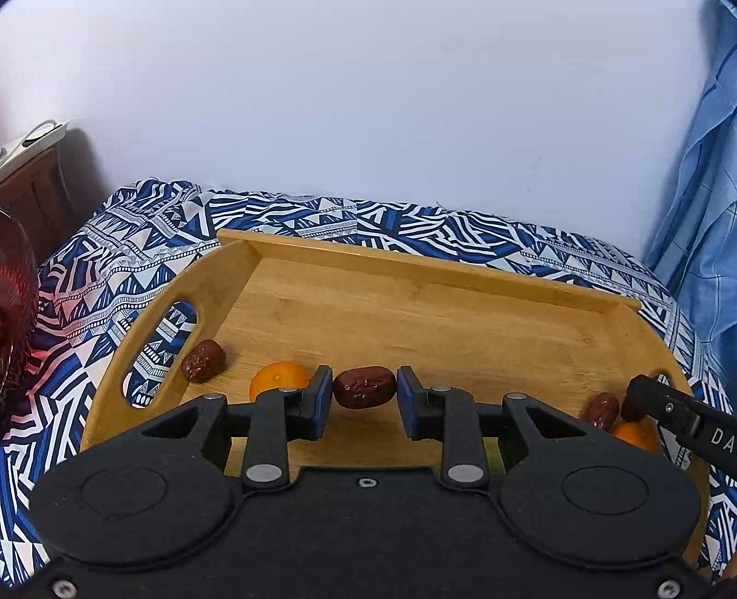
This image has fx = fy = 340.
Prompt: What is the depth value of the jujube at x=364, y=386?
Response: ~0.145 metres.

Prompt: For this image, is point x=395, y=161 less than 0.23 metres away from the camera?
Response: No.

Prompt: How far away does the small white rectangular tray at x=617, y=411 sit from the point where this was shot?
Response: Not in this picture.

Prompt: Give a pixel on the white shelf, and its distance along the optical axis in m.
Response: Not in this picture.

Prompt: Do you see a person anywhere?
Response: No.

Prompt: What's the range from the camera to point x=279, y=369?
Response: ~0.163 metres.

